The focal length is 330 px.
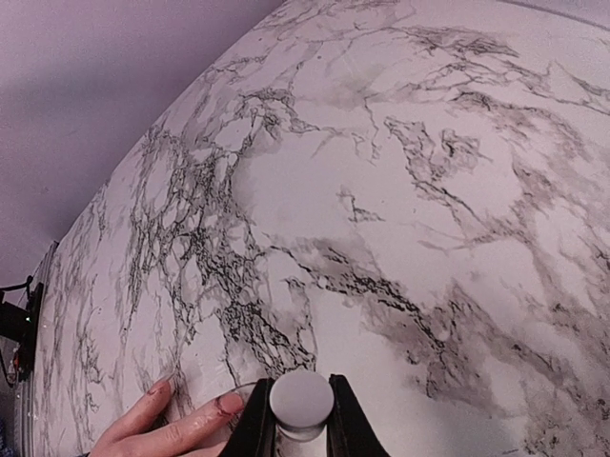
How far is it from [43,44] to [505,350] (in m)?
0.68

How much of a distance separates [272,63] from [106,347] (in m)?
0.34

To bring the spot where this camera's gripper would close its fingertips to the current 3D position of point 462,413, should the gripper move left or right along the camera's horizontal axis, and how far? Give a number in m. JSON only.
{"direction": "right", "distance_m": 0.060}

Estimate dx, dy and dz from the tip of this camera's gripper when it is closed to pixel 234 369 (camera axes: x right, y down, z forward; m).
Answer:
(-0.035, 0.027, 0.071)

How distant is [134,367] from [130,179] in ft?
0.97

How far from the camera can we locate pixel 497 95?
0.506 ft

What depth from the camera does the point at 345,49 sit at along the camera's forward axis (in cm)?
26.8

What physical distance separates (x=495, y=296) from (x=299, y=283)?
0.10m

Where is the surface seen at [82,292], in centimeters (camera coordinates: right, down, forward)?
(-27.0, 8.4, 34.8)

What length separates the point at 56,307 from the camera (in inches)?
15.42

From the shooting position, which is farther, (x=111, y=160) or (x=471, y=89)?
(x=111, y=160)

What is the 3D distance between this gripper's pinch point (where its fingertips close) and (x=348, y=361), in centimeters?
4.7

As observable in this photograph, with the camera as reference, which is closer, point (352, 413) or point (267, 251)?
point (352, 413)

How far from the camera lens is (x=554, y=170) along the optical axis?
0.12 meters

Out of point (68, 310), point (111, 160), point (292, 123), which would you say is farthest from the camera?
point (111, 160)

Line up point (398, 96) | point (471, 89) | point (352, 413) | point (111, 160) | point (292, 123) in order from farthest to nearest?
point (111, 160) > point (292, 123) > point (398, 96) > point (471, 89) > point (352, 413)

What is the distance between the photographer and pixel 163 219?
29.6cm

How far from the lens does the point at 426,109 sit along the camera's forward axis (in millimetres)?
180

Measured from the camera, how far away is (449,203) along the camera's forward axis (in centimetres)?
14.4

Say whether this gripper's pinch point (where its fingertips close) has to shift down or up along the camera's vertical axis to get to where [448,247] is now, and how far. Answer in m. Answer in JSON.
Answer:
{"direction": "up", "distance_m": 0.042}

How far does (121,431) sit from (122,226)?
255 mm

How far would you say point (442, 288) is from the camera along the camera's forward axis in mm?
127

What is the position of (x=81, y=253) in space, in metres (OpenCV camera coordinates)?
(-0.320, 0.042, 0.416)

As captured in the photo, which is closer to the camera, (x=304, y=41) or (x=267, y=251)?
(x=267, y=251)

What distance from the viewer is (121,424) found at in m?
0.16

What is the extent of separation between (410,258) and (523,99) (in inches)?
4.42

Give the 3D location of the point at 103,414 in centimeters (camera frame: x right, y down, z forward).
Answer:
(-16.2, 15.8, 21.1)
